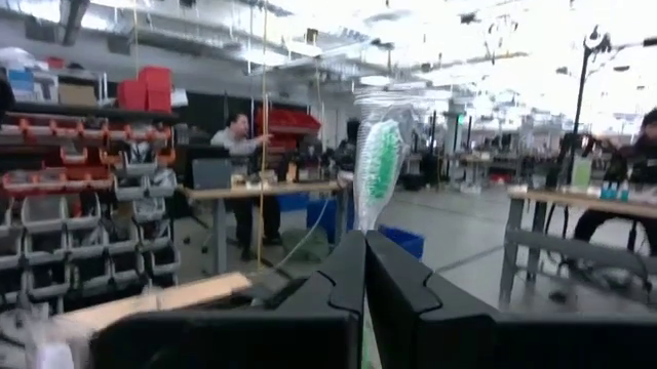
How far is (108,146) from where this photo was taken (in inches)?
67.25

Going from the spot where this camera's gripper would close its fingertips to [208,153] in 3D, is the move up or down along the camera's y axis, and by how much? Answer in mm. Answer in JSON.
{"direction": "up", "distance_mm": 215}

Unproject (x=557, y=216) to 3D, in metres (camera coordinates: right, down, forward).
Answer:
(1.904, 0.259, 2.734)

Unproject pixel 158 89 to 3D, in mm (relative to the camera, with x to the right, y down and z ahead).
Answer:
(-948, -533, 1815)

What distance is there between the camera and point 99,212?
171.1 cm

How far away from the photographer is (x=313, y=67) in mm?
5221

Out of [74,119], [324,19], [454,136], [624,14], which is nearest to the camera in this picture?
[74,119]

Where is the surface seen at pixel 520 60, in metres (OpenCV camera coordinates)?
(2.571, -1.684, 4.408)

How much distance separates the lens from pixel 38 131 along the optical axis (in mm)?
1537

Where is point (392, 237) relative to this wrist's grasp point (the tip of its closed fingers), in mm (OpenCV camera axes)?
(603, 486, 3130)

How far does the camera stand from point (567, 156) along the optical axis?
2.431 metres

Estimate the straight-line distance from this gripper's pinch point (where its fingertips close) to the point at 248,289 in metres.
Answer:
0.502

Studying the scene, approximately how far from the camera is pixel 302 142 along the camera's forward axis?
518.9 centimetres

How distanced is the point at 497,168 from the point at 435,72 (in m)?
1.861

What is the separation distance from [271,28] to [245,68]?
0.792 m

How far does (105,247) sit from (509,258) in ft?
8.383

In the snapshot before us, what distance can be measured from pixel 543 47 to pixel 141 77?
459.2cm

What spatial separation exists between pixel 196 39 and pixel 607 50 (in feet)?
15.025

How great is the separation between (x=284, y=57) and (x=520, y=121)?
12.422 ft

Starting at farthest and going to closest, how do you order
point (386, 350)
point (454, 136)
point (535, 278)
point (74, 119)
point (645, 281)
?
1. point (454, 136)
2. point (535, 278)
3. point (645, 281)
4. point (74, 119)
5. point (386, 350)

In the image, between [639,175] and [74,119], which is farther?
[639,175]

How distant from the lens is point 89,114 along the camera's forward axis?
5.419ft

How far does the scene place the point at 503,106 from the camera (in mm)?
5170

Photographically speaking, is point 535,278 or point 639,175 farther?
point 535,278

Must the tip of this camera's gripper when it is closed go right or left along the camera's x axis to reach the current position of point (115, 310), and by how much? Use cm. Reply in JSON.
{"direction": "left", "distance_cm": 34.4}

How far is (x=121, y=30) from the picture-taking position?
4122 mm

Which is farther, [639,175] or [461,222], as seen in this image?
[461,222]
